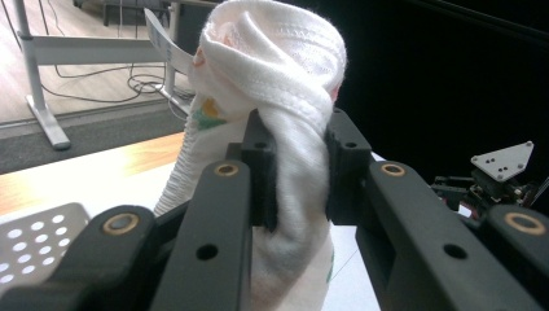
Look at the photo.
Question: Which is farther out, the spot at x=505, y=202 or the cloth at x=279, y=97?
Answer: My answer is the spot at x=505, y=202.

